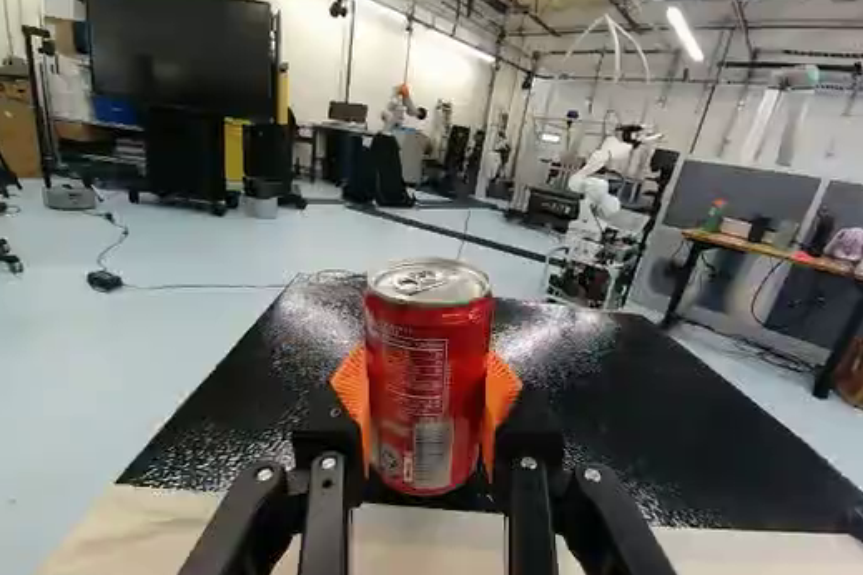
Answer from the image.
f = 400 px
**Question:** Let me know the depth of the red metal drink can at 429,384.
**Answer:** 16.9cm

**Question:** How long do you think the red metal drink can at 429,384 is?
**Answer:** 11.0cm

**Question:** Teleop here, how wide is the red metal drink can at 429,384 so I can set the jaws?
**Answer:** 5.1cm

